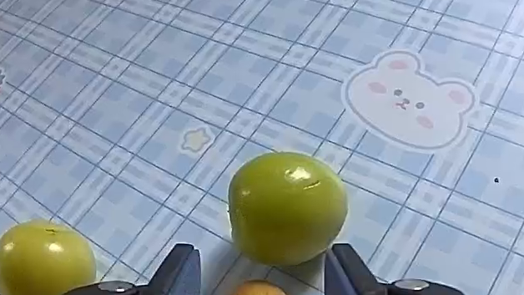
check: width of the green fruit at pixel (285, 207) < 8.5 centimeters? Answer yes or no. yes
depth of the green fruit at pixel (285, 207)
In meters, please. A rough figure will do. 0.24 meters
